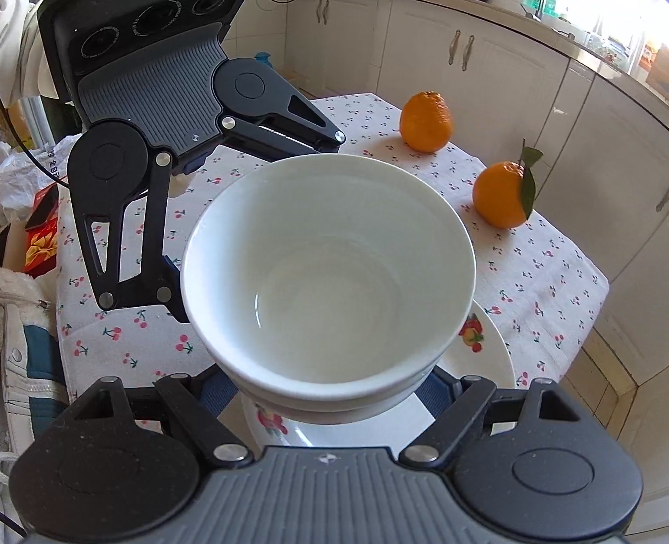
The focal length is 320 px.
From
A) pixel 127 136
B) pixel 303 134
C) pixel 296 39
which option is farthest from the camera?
pixel 296 39

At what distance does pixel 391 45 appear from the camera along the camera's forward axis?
107.5cm

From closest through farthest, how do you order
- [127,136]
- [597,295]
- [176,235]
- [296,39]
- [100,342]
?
[127,136], [100,342], [176,235], [597,295], [296,39]

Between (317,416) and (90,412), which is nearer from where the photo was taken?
(90,412)

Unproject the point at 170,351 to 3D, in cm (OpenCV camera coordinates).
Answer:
(-12.6, 6.0, 22.1)

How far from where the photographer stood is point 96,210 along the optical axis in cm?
11.1

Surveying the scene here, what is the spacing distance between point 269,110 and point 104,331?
216mm

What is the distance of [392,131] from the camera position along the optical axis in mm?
483

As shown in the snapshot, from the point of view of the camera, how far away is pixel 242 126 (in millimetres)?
149

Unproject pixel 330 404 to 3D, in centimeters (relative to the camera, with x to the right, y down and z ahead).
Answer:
(-0.1, 3.6, 8.3)

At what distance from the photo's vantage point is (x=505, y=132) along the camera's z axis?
0.888 m

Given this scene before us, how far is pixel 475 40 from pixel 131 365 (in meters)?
1.197

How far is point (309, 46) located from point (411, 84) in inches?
29.94

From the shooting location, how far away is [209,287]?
0.364 ft

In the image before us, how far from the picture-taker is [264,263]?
0.461 feet

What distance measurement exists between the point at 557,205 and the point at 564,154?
6.57 inches

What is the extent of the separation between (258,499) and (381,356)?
0.087 metres

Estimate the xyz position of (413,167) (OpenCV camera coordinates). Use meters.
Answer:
(0.109, -0.144, 0.420)

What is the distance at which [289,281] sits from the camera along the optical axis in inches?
5.64

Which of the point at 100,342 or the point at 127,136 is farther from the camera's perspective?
the point at 100,342

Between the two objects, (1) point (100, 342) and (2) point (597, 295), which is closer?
(1) point (100, 342)

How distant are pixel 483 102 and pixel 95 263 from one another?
1142 mm

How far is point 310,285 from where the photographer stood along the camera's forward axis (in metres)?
0.143
